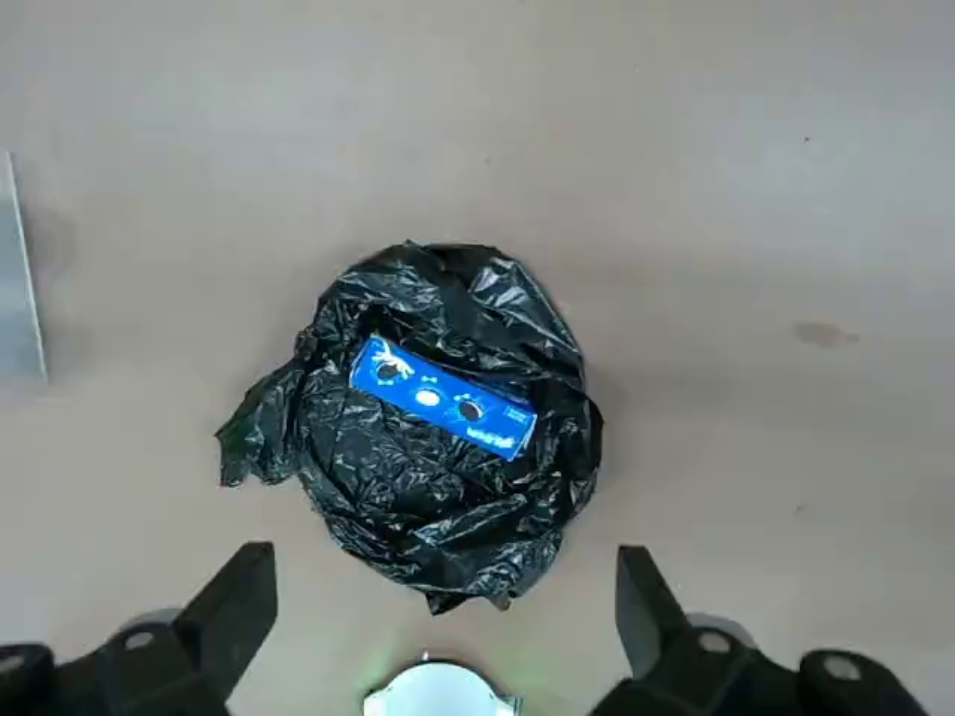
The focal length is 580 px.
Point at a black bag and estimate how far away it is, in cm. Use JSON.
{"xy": [433, 522], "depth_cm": 63.9}
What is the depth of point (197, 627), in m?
0.107
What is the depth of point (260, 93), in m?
0.528
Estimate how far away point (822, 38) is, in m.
0.513
